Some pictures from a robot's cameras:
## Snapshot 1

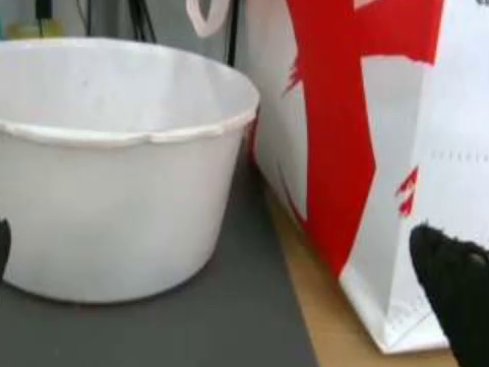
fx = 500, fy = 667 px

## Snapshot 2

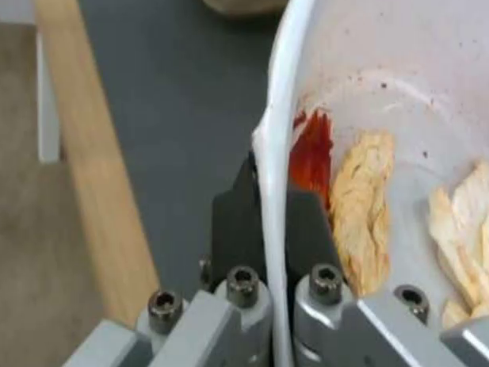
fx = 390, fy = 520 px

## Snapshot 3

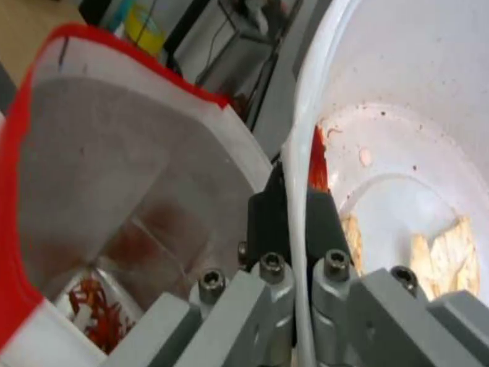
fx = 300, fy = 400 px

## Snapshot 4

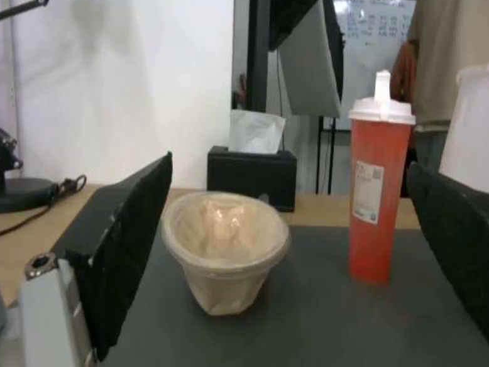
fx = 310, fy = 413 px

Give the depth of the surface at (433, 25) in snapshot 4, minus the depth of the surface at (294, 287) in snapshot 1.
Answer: 29.4 inches
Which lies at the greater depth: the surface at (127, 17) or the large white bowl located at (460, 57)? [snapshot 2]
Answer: the surface at (127, 17)
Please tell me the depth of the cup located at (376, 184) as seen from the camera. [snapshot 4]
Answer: roughly 15.2 inches
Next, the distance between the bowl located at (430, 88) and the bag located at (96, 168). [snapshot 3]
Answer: roughly 11.5 inches
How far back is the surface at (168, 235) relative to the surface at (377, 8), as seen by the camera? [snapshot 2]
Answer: roughly 4.6 inches
